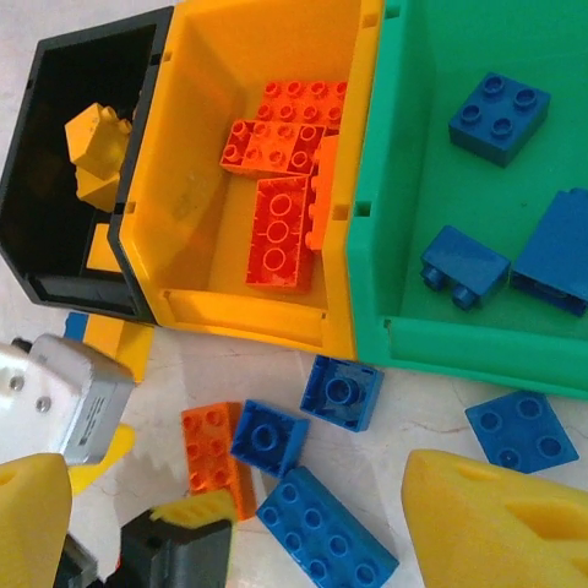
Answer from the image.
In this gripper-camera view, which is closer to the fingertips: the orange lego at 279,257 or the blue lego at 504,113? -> The orange lego
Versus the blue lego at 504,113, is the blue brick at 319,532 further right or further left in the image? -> Left
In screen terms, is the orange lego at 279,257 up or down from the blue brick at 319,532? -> Up
